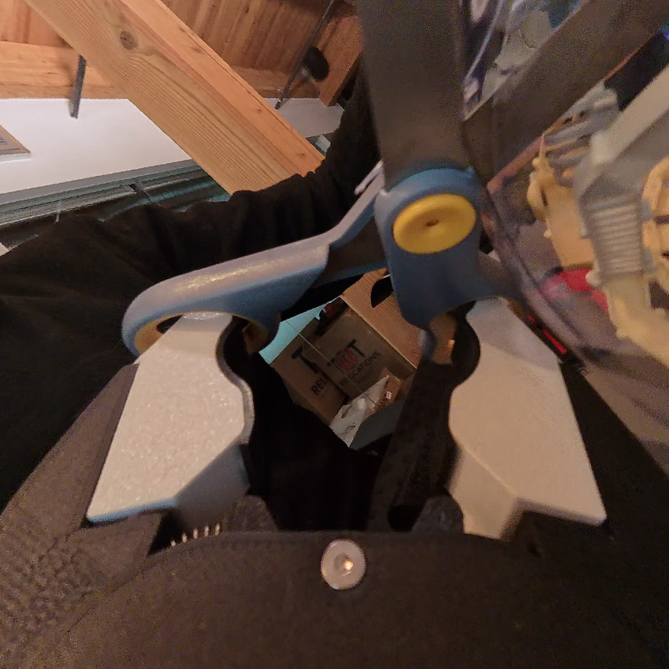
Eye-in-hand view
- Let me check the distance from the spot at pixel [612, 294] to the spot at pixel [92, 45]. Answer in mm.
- Best guess: 1206 millimetres.
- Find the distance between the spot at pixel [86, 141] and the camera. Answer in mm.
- Somewhere near 2359 millimetres.
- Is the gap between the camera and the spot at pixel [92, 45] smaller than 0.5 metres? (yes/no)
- no
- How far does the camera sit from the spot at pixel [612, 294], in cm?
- It's 8.3 centimetres away.
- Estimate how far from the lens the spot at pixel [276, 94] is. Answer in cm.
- Around 431.1 centimetres.
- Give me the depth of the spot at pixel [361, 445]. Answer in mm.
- 711 millimetres or so.
